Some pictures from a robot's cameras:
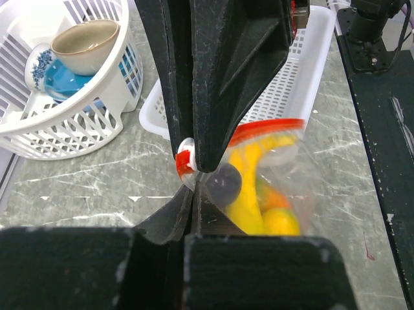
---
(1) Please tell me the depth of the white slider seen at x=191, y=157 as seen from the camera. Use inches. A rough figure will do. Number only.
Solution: 5
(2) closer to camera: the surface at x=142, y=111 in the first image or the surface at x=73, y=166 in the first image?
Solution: surface at x=142, y=111 in the first image
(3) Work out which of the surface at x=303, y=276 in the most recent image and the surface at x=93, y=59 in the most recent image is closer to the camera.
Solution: surface at x=303, y=276 in the most recent image
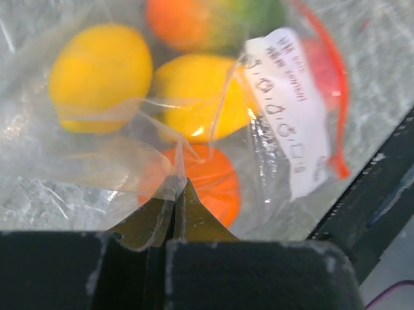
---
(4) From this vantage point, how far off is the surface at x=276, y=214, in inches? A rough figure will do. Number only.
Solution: 14
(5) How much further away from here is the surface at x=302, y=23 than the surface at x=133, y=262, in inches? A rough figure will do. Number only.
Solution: 10
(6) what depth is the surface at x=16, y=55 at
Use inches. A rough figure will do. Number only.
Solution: 9
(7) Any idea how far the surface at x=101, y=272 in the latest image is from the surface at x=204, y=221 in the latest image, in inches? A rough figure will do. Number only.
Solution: 2
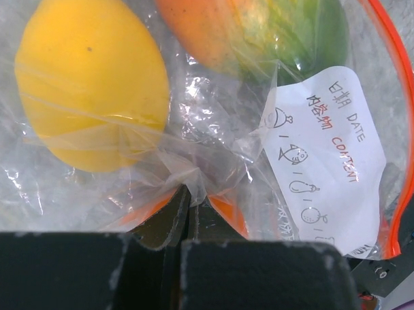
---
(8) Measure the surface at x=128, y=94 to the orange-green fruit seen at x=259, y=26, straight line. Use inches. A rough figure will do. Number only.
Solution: 3
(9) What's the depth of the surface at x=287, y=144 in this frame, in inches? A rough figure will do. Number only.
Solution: 5
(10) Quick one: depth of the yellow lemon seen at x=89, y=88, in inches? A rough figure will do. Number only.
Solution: 5
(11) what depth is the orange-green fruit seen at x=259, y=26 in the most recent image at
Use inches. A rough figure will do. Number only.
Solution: 6
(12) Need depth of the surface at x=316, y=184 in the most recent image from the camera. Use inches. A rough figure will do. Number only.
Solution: 5
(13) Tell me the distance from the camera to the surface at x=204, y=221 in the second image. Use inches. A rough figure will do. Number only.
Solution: 4
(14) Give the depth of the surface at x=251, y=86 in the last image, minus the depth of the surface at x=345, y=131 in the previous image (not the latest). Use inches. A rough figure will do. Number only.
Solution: -7
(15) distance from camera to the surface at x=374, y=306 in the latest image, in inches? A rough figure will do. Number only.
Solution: 14
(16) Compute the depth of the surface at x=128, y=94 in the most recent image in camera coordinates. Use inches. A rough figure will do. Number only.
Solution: 6
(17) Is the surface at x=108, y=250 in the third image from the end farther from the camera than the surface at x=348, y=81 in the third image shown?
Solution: no
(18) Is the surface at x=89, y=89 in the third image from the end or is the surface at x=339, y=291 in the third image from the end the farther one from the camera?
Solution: surface at x=89, y=89 in the third image from the end
